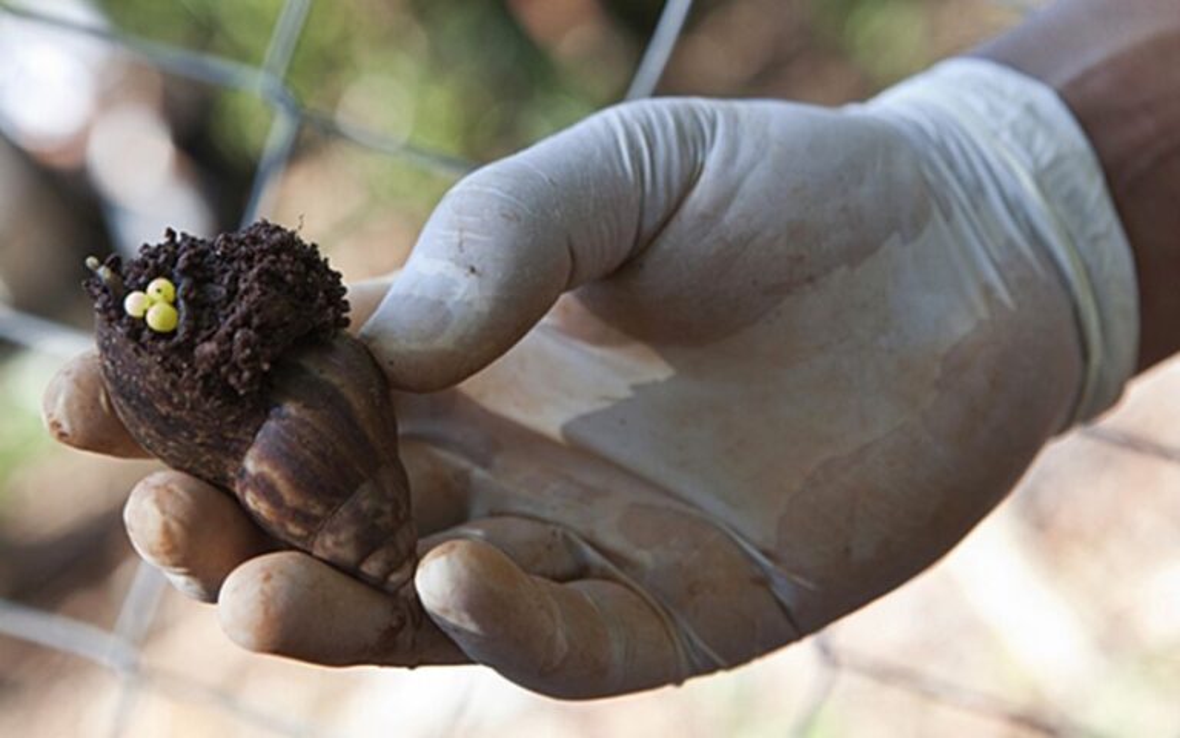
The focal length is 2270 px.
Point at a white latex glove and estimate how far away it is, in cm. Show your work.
Position in the image: (710, 385)
Opposite edges: (203, 592), (1110, 208)
Apparent size = sqrt((1110 - 203)^2 + (592 - 208)^2) = 985 px
Actual size ≈ 19.2 cm
Depth = focal length * actual size / apparent size = 2270 * 19.2 / 985 = 44.2 cm
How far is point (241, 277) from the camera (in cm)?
37.5
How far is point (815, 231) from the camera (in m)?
0.443
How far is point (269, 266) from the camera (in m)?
0.376
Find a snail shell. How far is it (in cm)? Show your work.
Position in the image: (288, 449)
Opposite edges: (100, 348), (411, 517)
Apparent size = sqrt((411 - 100)^2 + (517 - 348)^2) = 354 px
Actual size ≈ 5.8 cm
Depth = focal length * actual size / apparent size = 2270 * 5.8 / 354 = 37.2 cm
